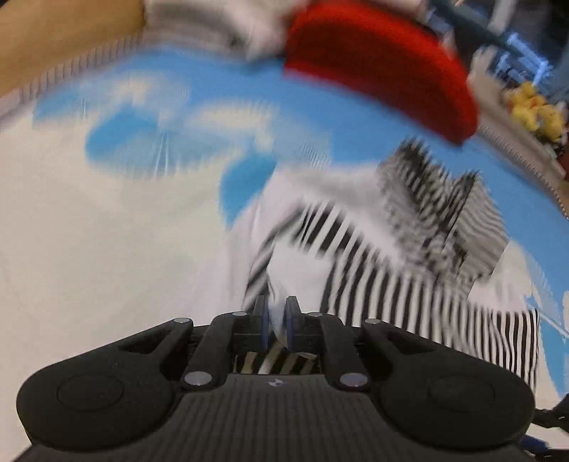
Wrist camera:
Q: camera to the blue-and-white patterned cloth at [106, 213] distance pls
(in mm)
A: 260 mm
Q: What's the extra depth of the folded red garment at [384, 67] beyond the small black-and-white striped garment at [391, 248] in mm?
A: 217 mm
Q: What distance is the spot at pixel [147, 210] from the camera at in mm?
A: 275 mm
